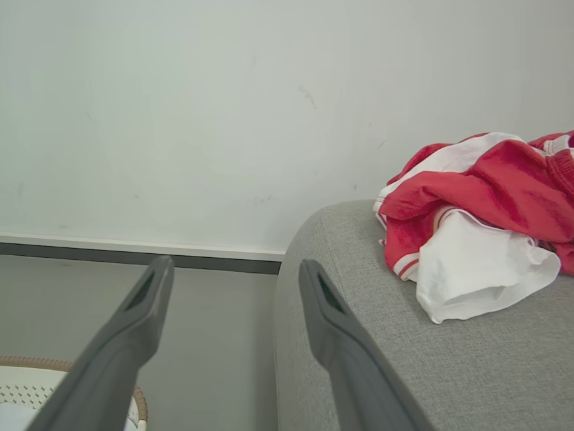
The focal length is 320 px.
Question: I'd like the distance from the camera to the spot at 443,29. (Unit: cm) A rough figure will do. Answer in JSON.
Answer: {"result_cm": 60}

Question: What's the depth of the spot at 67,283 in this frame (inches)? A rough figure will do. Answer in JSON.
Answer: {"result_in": 27}

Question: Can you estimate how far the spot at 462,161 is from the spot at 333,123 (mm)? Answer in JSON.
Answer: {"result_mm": 325}

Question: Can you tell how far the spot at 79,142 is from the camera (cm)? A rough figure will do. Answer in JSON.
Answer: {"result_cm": 63}

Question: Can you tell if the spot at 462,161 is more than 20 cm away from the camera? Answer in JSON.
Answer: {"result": true}

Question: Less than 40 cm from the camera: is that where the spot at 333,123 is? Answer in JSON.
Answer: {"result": false}

